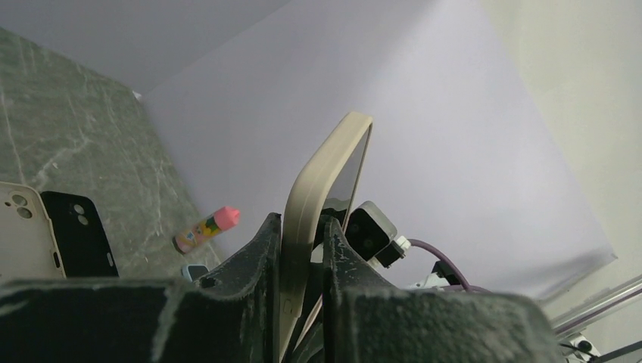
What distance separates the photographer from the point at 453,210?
800 millimetres

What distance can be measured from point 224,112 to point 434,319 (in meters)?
0.878

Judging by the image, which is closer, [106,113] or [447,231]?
[106,113]

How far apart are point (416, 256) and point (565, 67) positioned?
0.601 metres

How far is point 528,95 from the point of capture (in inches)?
31.31

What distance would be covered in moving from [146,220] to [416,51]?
71.5 cm

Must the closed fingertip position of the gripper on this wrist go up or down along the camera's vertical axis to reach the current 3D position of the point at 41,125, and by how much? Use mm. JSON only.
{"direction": "up", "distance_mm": 102}

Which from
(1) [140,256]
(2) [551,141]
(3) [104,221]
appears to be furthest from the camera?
(2) [551,141]

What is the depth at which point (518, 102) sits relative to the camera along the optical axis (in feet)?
2.611

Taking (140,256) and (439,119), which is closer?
(140,256)

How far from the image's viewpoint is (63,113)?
20.85 inches

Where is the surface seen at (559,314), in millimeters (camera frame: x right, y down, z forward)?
(606, 334, 820)

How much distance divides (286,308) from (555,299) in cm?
96.8

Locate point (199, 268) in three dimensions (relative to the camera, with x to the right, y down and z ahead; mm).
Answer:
(-235, 164, 633)

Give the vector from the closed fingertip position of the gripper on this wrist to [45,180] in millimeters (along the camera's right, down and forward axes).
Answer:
(-356, -22, 277)

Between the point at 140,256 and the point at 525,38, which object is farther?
the point at 525,38

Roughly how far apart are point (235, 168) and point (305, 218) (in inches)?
30.09

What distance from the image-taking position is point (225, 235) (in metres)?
0.837

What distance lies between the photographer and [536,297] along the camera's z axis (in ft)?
2.591

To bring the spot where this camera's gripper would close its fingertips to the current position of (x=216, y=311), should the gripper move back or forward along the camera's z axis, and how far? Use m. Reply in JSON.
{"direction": "back", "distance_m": 0.106}

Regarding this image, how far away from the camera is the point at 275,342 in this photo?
9.1cm

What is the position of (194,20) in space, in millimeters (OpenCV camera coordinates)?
(-279, -363, 723)

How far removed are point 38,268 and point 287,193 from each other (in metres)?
0.530

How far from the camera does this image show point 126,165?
2.014 ft

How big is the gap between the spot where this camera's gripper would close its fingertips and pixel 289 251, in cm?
4.0

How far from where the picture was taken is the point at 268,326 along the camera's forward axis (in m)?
0.079

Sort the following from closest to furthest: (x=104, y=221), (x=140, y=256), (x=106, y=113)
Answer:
(x=104, y=221) → (x=140, y=256) → (x=106, y=113)
